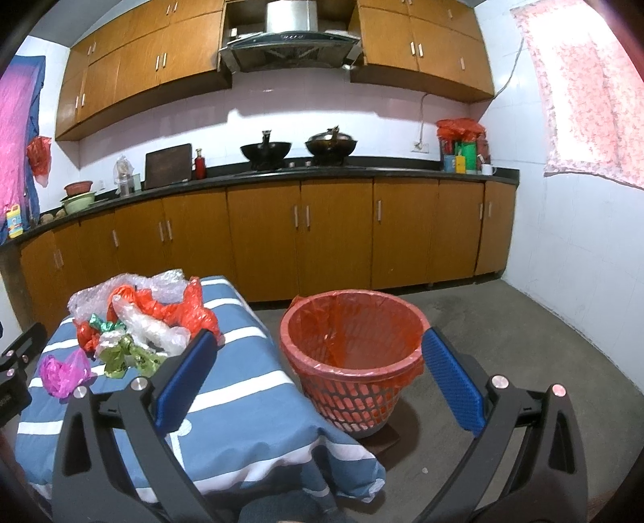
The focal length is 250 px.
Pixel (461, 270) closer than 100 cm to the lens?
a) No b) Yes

a

